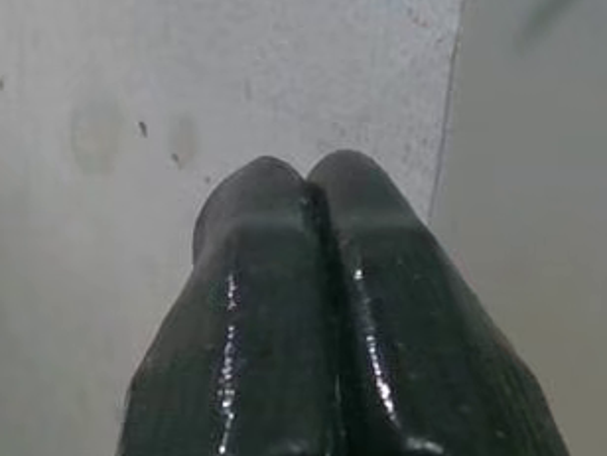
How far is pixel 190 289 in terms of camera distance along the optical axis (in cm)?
7.3

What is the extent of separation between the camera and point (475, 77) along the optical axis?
203mm

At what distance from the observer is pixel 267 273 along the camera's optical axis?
7.0 cm

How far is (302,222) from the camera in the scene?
7.9 cm

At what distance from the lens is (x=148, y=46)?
35.0 cm

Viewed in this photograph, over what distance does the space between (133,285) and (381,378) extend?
362 mm

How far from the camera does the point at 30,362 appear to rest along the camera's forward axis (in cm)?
62.2

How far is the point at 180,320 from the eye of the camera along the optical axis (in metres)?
0.069

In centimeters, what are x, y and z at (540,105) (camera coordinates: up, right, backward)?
(2.8, 5.4, -18.8)

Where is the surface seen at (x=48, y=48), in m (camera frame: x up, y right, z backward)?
(0.106, -0.153, -0.462)

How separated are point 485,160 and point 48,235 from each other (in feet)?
1.271

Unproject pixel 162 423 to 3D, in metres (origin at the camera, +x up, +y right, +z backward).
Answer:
(-0.015, -0.011, -0.062)

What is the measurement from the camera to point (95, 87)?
410 millimetres

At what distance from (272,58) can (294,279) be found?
0.212 m

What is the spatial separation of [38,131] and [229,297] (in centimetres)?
47.1

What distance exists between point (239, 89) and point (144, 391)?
23.8 centimetres

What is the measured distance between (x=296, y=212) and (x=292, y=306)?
0.015m

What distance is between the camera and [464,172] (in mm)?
213
